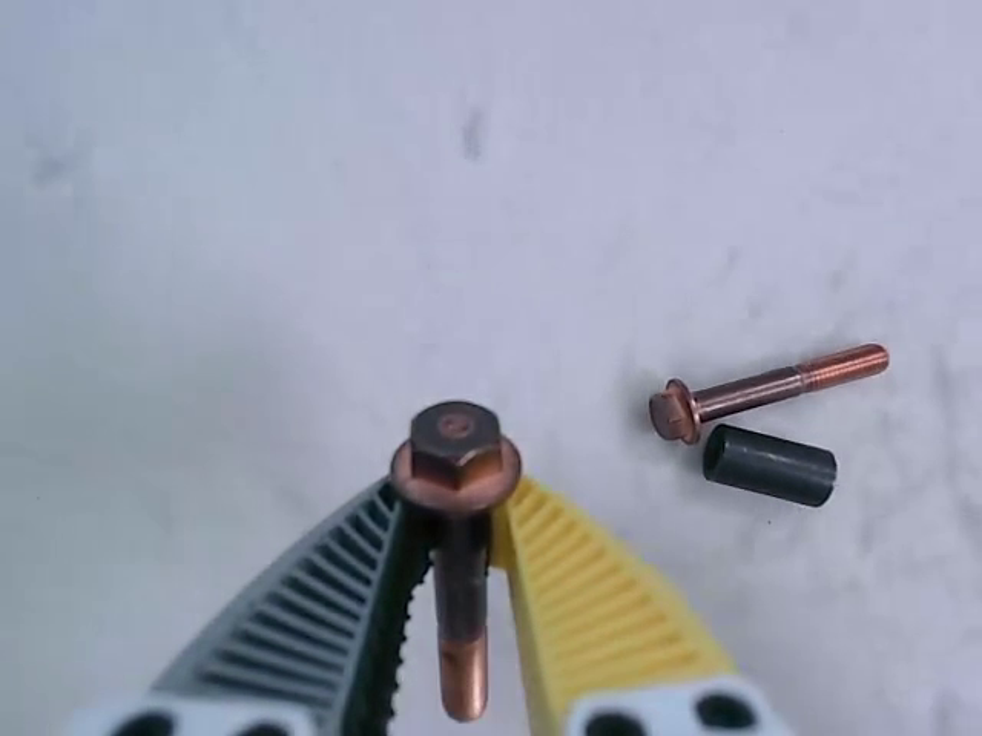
<question>To grasp the black sleeve, what opening width is needed? [centimeters] Answer in a sentence.</question>
<answer>Measured across, the black sleeve comes to 2 centimeters.</answer>
<question>For my depth test, please say which of the black sleeve and the copper bolt is the farther object. Answer in a sentence.</question>
<answer>Between the black sleeve and the copper bolt, the greater distance from the camera belongs to the black sleeve.</answer>
